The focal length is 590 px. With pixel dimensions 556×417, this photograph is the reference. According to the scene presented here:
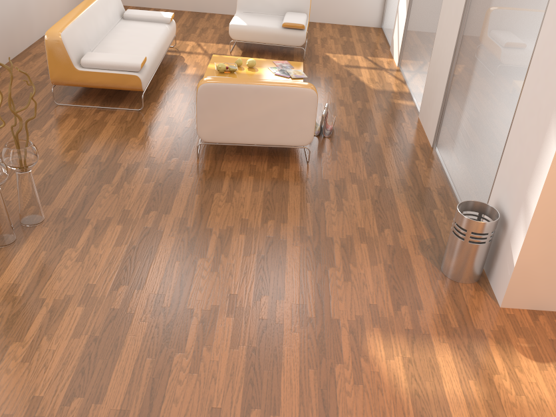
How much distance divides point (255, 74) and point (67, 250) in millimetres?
3165

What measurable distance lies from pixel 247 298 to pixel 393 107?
3.37m

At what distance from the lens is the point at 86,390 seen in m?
2.71

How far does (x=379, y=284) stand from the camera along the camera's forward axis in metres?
3.52

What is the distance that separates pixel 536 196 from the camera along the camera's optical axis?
120 inches

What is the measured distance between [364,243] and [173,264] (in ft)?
4.08

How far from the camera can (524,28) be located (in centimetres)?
343

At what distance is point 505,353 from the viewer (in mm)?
3090

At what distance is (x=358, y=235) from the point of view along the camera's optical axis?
3959mm

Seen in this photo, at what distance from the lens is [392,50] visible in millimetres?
7593

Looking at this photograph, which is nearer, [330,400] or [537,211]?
[330,400]

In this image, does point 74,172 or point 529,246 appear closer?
point 529,246

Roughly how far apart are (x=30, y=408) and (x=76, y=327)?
52 cm

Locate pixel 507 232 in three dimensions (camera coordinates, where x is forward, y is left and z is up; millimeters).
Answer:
(3399, -1333, -139)

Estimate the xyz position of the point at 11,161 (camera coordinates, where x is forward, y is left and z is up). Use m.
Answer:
(3.51, 1.57, 0.27)

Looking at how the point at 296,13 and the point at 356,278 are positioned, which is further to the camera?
the point at 296,13

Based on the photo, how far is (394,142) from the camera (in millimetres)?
5275

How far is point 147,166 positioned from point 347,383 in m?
2.48

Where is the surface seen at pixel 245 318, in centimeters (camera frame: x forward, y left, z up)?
(319, 17, -59)

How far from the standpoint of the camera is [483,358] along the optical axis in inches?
120

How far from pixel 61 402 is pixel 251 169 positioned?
2430 millimetres

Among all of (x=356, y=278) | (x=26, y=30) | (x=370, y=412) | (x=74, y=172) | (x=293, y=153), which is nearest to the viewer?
(x=370, y=412)

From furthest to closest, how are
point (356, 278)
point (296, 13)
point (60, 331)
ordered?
point (296, 13)
point (356, 278)
point (60, 331)
